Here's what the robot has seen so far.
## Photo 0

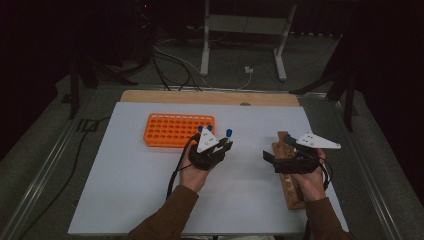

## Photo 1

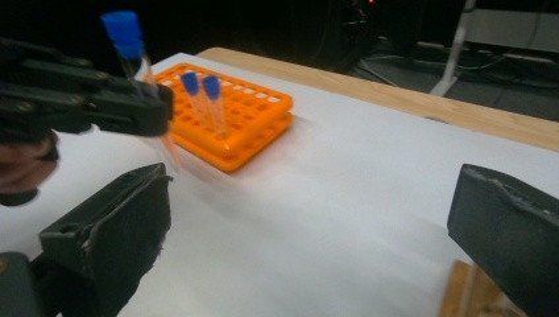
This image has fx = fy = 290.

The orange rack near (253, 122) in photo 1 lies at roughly 330 mm from the camera.
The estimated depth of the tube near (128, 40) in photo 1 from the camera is 148 mm.
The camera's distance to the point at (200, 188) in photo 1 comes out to 327 mm.
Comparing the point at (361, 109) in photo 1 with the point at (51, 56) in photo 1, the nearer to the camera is the point at (51, 56) in photo 1.
